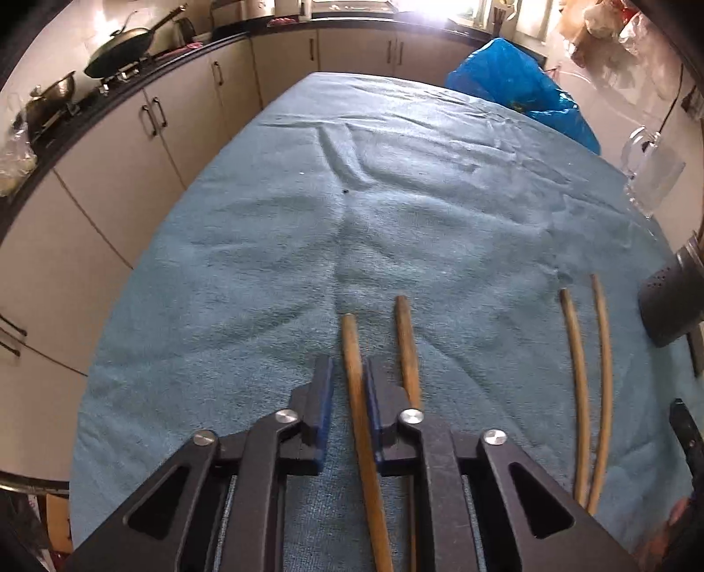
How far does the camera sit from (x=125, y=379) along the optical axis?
114 mm

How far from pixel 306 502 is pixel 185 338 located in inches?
4.20

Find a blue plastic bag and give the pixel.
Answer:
[519,88]

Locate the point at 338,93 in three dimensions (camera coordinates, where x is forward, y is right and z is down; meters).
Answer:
(0.295, -0.015, -0.276)

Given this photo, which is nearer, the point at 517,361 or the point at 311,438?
the point at 311,438

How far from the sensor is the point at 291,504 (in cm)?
9.4

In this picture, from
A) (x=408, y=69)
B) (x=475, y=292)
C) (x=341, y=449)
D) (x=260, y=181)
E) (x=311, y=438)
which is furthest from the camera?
(x=408, y=69)

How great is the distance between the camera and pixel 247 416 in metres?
0.114

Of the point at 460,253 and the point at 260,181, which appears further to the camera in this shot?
the point at 260,181

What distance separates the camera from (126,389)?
0.365ft

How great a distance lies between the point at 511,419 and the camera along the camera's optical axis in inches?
4.53

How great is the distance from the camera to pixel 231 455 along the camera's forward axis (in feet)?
0.199

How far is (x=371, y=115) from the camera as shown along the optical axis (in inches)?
10.18

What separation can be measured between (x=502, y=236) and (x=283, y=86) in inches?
58.88

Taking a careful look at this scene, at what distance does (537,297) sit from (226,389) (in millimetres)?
197

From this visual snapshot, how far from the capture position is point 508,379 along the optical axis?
126 mm

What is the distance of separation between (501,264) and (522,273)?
0.018 metres

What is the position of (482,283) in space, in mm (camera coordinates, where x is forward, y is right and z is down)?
(155, 83, -7)
